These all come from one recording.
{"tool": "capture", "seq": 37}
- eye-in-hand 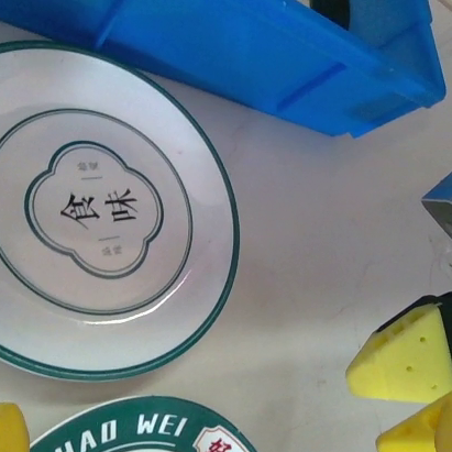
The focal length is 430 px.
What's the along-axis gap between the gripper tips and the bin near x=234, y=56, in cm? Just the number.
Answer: 23.3
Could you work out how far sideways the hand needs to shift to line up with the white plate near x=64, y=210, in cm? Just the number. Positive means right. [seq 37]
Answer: -8.6
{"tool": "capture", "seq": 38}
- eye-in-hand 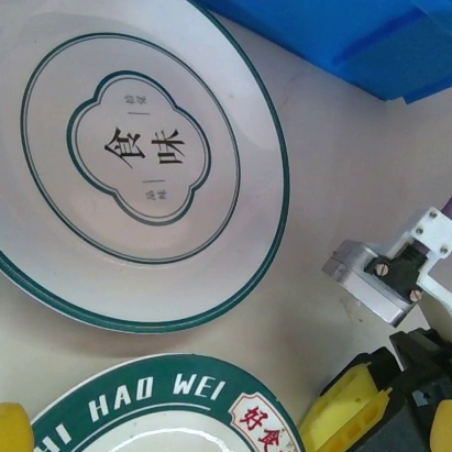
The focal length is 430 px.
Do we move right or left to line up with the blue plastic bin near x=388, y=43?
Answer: right
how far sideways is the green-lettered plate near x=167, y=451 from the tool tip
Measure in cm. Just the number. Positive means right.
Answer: -2.9
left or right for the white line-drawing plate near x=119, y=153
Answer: left
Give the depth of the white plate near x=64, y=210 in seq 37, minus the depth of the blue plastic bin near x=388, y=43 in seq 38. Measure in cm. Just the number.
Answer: -6.0
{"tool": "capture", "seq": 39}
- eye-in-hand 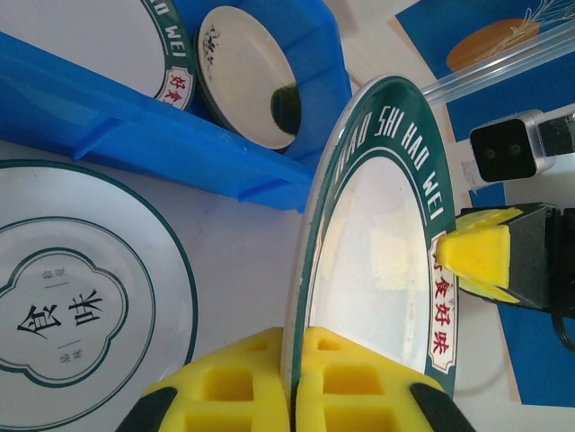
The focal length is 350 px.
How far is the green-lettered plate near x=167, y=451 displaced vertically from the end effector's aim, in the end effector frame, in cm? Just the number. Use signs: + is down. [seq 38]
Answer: +9.7
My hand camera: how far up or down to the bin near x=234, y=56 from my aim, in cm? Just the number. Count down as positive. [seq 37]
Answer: -7.2
